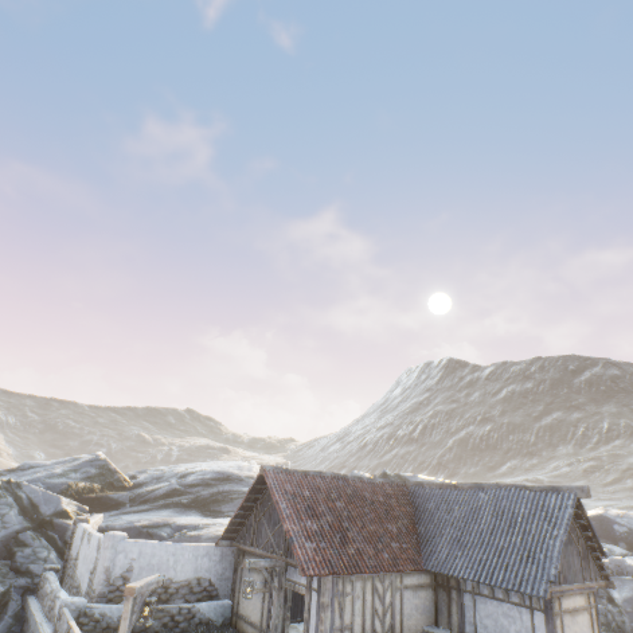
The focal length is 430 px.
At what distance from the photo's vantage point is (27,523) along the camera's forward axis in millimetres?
21109

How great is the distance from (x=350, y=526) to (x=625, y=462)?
7397 cm

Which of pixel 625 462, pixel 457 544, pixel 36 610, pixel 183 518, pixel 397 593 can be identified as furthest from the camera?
pixel 625 462

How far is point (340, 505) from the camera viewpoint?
16.0 meters

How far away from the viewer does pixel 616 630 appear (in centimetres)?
2054

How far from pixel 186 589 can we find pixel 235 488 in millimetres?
15157

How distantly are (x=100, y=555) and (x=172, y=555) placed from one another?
2.62 m

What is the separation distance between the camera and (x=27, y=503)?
2221 cm

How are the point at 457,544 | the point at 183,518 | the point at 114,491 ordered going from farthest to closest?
1. the point at 114,491
2. the point at 183,518
3. the point at 457,544

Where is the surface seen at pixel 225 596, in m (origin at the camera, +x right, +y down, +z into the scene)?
(-3.69, 11.34, 16.68)

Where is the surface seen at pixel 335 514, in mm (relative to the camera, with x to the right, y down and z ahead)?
(655, 7353, 15462)

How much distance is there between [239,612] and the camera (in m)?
15.8

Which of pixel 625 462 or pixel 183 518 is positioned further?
pixel 625 462

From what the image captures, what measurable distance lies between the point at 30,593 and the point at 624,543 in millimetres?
36195

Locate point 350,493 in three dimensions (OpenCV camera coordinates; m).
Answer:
(1.31, 7.24, 16.98)

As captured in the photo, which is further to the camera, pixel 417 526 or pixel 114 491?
pixel 114 491

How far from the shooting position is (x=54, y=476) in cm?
2707

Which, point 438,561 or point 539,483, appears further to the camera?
point 539,483

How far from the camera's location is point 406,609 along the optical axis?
47.4 ft

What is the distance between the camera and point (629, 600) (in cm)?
2059

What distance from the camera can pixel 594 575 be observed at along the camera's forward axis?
48.3 ft

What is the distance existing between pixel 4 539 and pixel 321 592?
1683cm

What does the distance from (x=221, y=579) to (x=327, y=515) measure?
571 cm
